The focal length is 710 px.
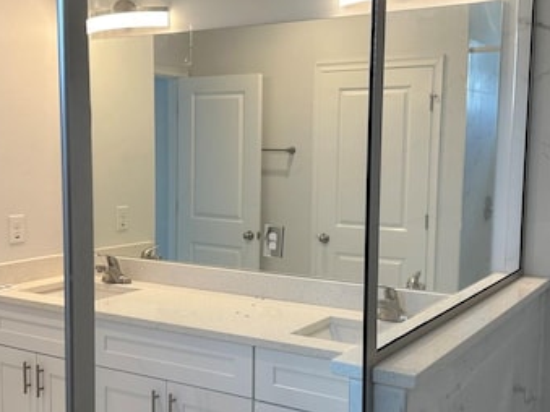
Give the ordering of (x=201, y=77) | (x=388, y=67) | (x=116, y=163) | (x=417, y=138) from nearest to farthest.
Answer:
(x=116, y=163) → (x=388, y=67) → (x=417, y=138) → (x=201, y=77)

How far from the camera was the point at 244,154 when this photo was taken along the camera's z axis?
2728mm

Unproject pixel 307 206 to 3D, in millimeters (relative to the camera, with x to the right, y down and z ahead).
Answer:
(120, 4, 2624)

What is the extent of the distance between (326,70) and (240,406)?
121 cm

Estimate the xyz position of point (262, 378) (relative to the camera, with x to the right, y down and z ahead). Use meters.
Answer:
(-0.04, 0.53, 2.15)

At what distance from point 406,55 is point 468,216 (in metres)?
0.58

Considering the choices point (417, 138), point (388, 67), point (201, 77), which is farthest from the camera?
point (201, 77)

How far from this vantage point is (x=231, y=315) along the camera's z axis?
7.85 ft

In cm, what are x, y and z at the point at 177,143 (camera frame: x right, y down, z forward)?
(-36, -23, 261)

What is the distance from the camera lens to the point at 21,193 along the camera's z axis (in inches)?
121

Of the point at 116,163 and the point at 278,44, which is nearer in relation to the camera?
the point at 116,163

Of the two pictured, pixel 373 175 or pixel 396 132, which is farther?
pixel 396 132

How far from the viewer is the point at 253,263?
8.90 feet

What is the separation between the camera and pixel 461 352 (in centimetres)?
166

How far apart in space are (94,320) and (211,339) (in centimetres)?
108

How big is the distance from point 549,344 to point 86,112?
1.90m

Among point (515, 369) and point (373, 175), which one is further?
point (515, 369)

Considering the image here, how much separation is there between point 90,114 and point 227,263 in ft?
5.57

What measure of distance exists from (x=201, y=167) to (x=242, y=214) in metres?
0.24

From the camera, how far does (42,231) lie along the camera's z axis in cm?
315

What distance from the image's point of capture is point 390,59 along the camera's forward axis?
6.42 ft

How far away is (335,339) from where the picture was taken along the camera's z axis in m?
2.29

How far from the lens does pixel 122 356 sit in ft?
5.03
